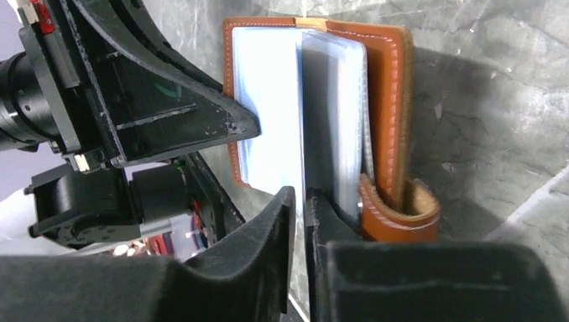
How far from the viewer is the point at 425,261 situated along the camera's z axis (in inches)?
1.28

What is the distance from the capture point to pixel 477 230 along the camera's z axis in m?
0.106

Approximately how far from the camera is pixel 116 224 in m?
0.377

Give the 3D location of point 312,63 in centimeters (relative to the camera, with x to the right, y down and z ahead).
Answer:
(1.0, -3.5, 13.0)

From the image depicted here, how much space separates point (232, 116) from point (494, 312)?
186 millimetres

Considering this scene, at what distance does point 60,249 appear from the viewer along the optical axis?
1.214 feet

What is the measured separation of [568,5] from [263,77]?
0.132 metres

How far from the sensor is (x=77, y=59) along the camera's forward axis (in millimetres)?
200

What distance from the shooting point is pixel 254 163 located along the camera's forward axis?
0.713 ft

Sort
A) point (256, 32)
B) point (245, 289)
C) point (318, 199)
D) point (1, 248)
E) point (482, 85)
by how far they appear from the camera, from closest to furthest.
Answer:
point (245, 289), point (482, 85), point (318, 199), point (256, 32), point (1, 248)

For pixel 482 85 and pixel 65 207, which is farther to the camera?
pixel 65 207

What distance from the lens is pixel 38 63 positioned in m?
0.199

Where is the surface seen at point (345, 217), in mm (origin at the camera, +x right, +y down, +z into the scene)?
(20, 19, 121)

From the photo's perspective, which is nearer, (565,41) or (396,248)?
(396,248)

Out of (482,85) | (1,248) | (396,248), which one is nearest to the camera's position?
(396,248)

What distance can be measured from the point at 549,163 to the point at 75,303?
0.097m

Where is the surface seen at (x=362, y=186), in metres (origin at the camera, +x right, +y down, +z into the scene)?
(0.024, 0.008, 0.111)

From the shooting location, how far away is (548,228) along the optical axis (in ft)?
0.283

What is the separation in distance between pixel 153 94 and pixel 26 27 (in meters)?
0.067

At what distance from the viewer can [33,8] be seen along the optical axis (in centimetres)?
19.0

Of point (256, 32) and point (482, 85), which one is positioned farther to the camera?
point (256, 32)

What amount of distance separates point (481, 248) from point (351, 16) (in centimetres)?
12.2

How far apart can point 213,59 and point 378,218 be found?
240 mm
